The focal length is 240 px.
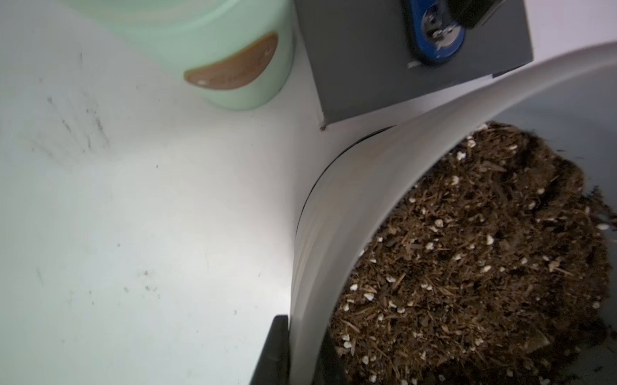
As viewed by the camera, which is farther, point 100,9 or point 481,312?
point 481,312

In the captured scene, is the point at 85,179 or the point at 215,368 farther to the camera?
the point at 215,368

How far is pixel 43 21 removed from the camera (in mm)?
206

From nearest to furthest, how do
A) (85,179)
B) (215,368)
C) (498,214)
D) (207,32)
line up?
(207,32) < (498,214) < (85,179) < (215,368)

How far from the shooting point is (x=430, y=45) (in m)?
0.176

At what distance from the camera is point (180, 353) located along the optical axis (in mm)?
245

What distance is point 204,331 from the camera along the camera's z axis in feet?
0.799

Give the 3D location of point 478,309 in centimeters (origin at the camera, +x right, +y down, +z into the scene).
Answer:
(12.0, 7.8, 17.2)

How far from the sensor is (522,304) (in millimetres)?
169

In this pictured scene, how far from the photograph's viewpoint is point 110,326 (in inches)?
9.41

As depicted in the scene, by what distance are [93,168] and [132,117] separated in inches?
2.41

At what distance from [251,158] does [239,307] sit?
14.4 centimetres

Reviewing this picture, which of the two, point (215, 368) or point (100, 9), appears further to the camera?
point (215, 368)

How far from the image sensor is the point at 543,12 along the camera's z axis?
0.225 m

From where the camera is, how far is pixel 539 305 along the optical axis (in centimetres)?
16.8

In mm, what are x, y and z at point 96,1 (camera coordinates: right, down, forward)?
(-65, -55, 70)

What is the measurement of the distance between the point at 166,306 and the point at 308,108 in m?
0.237

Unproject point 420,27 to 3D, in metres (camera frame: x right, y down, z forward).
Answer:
(0.081, -0.112, 0.175)

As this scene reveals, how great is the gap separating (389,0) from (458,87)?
0.099 m

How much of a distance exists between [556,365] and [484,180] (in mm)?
127

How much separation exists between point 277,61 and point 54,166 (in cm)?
23.8

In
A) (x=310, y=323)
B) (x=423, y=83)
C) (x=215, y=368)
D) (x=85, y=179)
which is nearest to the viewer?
(x=310, y=323)

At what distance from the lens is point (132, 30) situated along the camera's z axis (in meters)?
0.086
